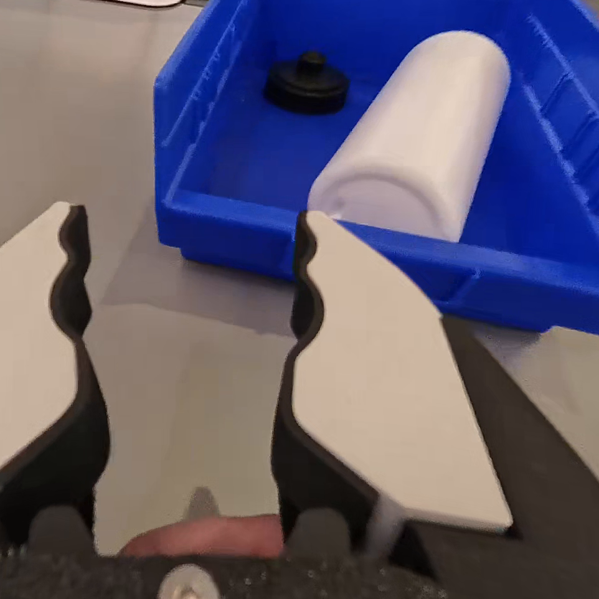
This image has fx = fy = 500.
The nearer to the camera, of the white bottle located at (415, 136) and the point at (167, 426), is the point at (167, 426).
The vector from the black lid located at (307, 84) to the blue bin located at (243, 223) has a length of 20.4 centimetres.
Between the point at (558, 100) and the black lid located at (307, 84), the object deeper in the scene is the black lid located at (307, 84).
